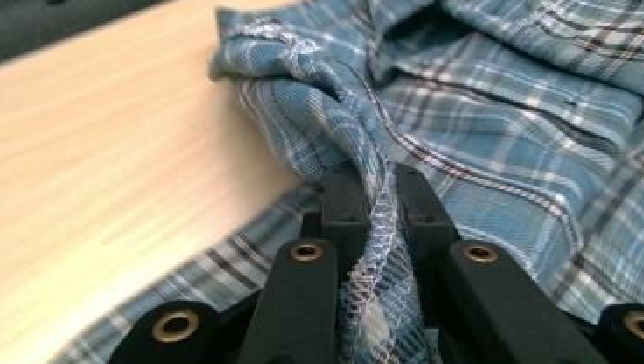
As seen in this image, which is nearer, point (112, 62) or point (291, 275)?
point (291, 275)

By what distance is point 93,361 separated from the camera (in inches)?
7.21

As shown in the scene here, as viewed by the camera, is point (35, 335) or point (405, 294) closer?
point (405, 294)

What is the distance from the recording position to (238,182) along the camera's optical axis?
239mm

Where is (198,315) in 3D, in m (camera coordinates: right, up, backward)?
(-0.020, -0.022, -0.063)

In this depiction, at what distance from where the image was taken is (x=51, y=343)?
19.0 cm

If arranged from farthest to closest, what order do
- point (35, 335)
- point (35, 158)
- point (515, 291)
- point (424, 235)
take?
point (35, 158), point (35, 335), point (424, 235), point (515, 291)

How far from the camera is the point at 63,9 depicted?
1288 millimetres

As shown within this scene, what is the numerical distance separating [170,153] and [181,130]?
0.063 feet

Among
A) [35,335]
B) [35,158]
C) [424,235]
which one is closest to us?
[424,235]

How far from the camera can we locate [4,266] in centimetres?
20.9

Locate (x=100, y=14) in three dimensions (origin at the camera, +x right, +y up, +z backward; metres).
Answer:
(-0.736, 0.557, -1.280)

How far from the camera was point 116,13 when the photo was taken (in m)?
1.29

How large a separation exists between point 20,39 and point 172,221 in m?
1.37

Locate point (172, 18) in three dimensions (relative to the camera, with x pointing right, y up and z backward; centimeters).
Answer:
(-12.7, 13.9, -32.5)

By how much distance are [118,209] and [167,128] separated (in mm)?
63

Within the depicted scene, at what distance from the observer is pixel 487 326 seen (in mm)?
56

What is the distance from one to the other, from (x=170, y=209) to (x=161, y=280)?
0.04 meters

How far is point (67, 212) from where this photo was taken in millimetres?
226

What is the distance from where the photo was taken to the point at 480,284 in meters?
0.06

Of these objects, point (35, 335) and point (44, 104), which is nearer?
point (35, 335)

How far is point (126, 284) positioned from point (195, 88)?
0.475 feet

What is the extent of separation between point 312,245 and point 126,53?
291 millimetres
